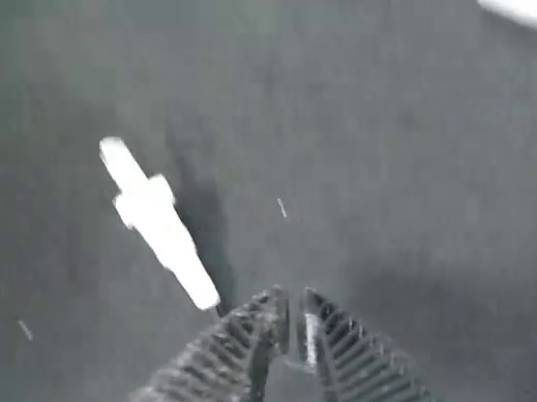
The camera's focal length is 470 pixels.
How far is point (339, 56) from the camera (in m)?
0.151
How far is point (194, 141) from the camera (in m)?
0.153
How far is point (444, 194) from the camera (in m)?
0.155
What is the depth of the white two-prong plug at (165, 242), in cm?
15.3
